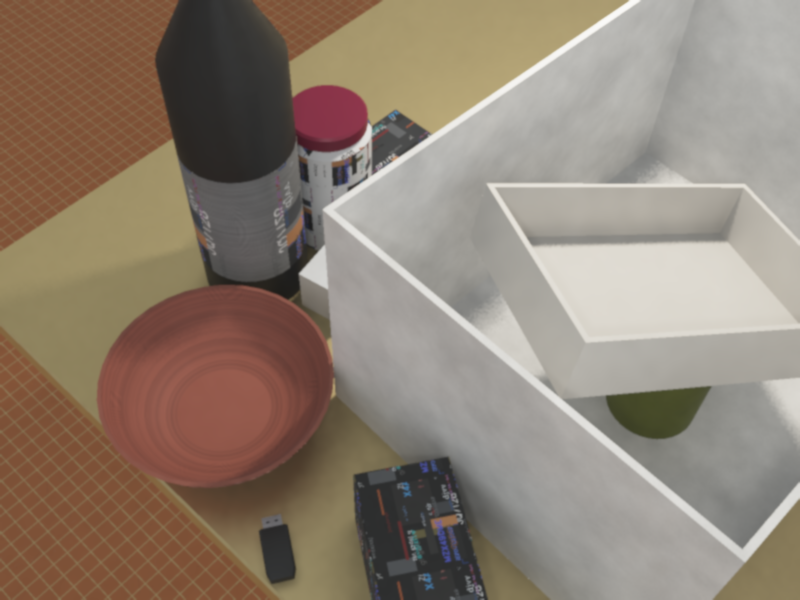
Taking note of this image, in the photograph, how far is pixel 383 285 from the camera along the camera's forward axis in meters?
0.557

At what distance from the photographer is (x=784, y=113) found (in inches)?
29.85

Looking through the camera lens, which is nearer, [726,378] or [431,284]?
[726,378]

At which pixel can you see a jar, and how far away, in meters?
(330,150), 0.719 meters

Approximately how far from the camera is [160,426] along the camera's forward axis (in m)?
0.710

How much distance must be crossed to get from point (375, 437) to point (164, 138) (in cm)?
145.5

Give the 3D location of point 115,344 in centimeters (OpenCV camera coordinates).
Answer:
(-21.4, 3.4, 70.3)

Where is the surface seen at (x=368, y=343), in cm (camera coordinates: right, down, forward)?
(-2.1, 2.9, 62.6)

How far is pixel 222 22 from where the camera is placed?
57.7cm

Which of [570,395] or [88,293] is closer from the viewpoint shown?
[570,395]

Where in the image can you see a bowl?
[215, 386]

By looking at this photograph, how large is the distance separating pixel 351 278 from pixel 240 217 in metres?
0.143

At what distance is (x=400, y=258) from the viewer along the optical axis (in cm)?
66.4

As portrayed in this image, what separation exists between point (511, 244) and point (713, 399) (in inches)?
9.85

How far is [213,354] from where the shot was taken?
74.9 centimetres

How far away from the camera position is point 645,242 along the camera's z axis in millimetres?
701

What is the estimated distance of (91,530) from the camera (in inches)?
58.61

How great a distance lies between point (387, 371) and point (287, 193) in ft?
0.535

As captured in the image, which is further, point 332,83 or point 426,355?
point 332,83
